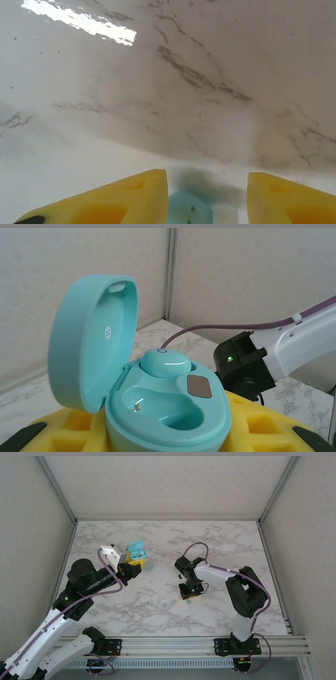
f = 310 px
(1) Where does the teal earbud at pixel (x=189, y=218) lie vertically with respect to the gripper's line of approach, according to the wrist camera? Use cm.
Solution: In the tool frame, the up-or-down offset from the tool line to the teal earbud at pixel (x=189, y=218) is 0.8 cm down.
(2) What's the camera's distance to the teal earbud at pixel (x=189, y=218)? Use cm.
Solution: In camera coordinates, the teal earbud at pixel (x=189, y=218) has a depth of 9.2 cm.
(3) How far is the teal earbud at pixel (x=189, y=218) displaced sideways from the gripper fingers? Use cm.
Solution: Seen from the wrist camera, the teal earbud at pixel (x=189, y=218) is offset from the fingertips by 0.5 cm to the left.
